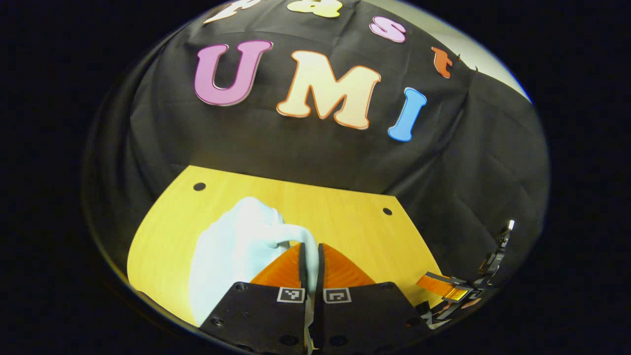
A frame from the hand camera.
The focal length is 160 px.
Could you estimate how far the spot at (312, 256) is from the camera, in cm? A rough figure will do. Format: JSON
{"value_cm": 11}
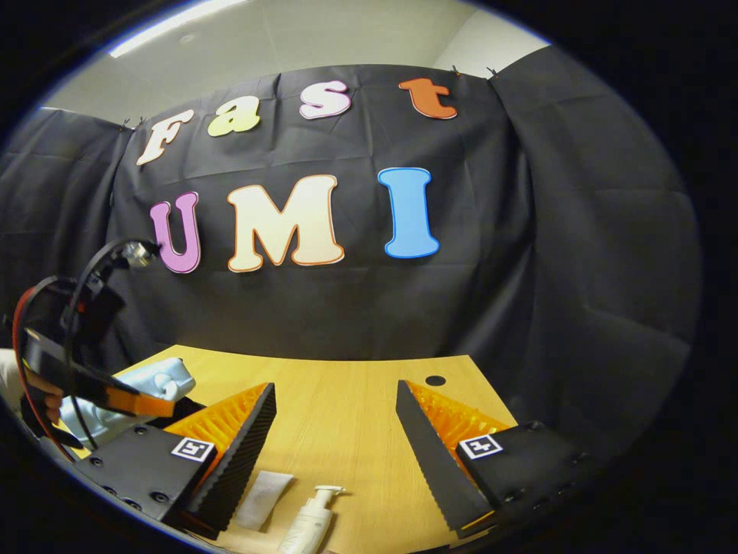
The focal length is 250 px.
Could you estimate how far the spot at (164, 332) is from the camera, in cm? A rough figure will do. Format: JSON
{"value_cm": 71}
